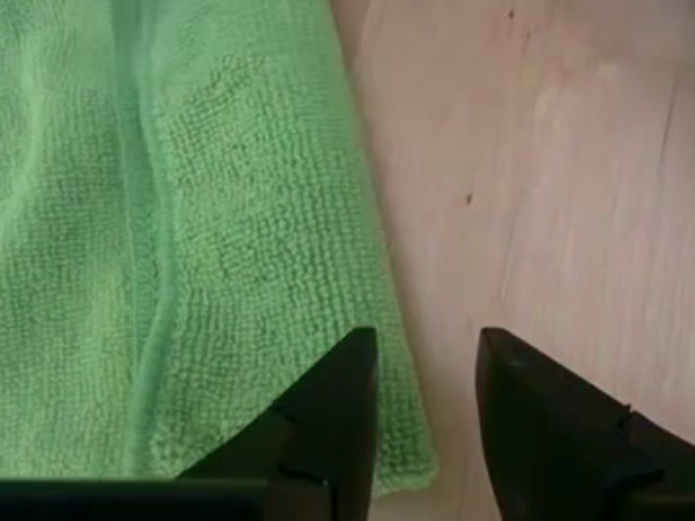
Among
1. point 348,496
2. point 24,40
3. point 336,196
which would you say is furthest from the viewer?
point 24,40

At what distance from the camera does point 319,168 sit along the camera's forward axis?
13.9 cm

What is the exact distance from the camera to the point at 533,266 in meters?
0.127

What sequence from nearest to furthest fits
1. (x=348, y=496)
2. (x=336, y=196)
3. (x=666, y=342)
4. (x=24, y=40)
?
(x=348, y=496), (x=666, y=342), (x=336, y=196), (x=24, y=40)

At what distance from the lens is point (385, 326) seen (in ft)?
0.414

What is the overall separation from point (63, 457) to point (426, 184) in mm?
103

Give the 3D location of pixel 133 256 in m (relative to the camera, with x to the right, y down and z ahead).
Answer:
(-0.051, -0.001, 0.154)

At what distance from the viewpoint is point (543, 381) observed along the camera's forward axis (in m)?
0.081

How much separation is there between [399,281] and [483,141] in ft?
0.119

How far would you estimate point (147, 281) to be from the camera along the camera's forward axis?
0.151 m

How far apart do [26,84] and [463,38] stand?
0.125m

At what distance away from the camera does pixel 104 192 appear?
163 mm

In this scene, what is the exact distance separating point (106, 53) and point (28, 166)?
38 mm

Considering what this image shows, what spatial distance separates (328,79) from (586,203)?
0.065 m

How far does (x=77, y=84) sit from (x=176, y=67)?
3.5 cm

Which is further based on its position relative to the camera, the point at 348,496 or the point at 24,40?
the point at 24,40

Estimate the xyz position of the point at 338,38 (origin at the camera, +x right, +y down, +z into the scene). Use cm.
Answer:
(-0.2, -5.4, 15.3)

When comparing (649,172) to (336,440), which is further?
(649,172)

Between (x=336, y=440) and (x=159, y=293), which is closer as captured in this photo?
(x=336, y=440)

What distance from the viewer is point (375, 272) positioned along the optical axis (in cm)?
13.1

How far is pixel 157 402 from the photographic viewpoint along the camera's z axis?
136 millimetres

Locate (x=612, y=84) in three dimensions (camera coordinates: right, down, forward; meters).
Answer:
(0.057, -0.038, 0.133)

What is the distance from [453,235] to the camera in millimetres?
134
